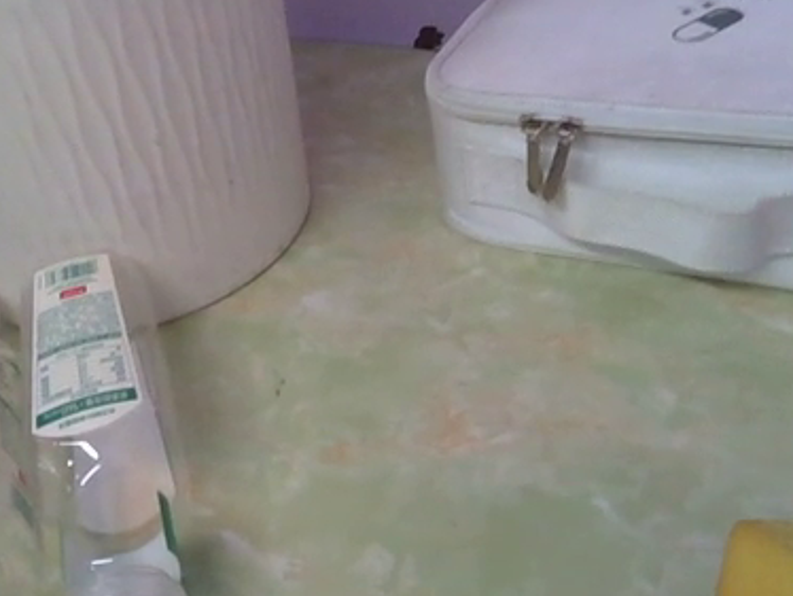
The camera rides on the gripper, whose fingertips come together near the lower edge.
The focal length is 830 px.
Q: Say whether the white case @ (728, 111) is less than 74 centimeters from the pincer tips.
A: Yes.
